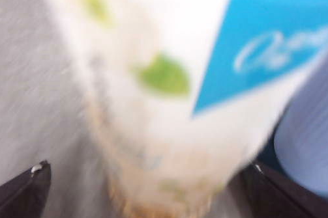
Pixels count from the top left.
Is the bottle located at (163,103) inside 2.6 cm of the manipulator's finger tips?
nope
